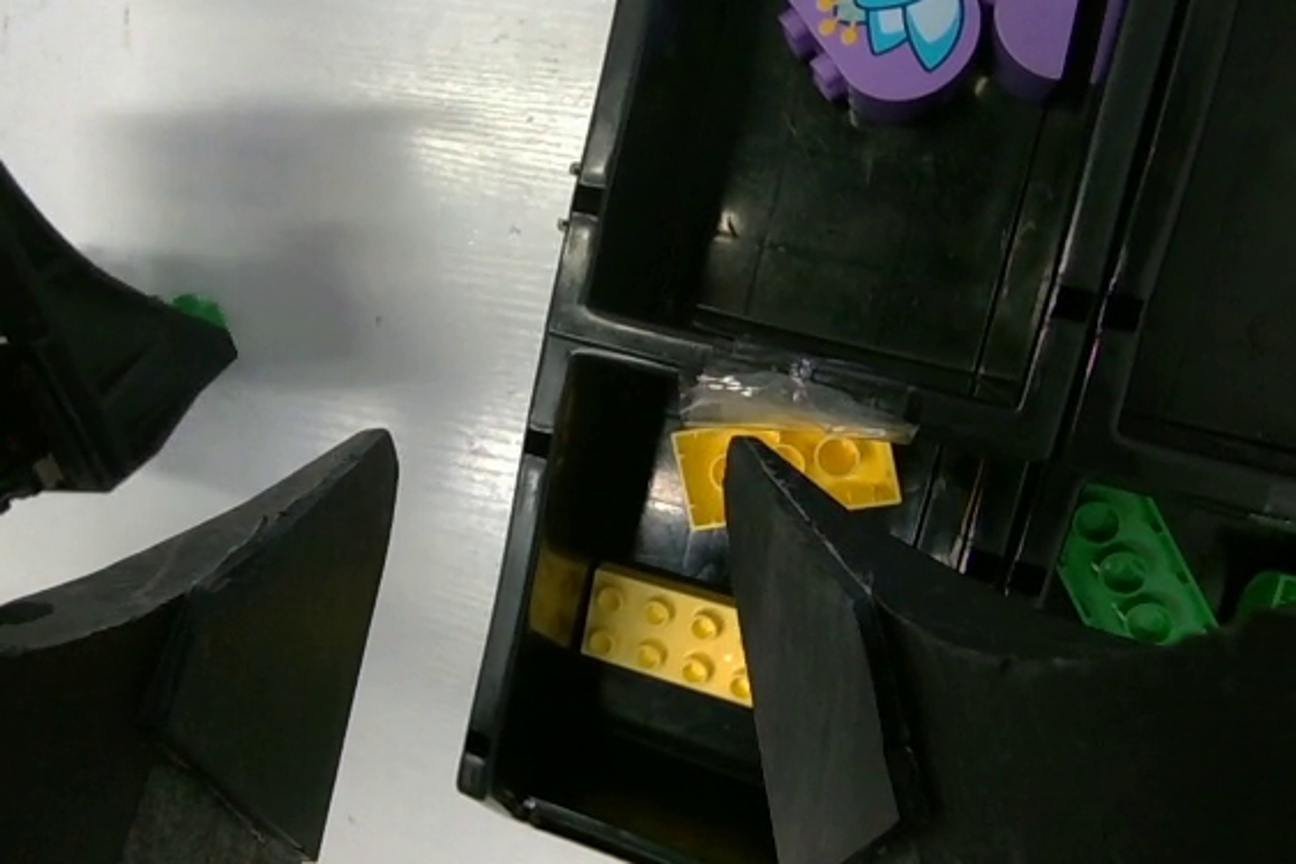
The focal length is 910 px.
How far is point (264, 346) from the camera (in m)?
0.349
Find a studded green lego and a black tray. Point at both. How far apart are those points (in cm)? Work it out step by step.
Studded green lego: pixel (1126, 574), depth: about 24.7 cm
Black tray: pixel (1193, 406), depth: about 25.3 cm
Difference across the image: about 5.1 cm
Depth difference = 25.3 - 24.7 = 0.6 cm
Straight-line distance = sqrt(difference across the image^2 + depth difference^2) = sqrt(5.1^2 + 0.6^2) = 5.1 cm
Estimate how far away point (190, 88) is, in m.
0.348
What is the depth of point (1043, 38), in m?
0.225
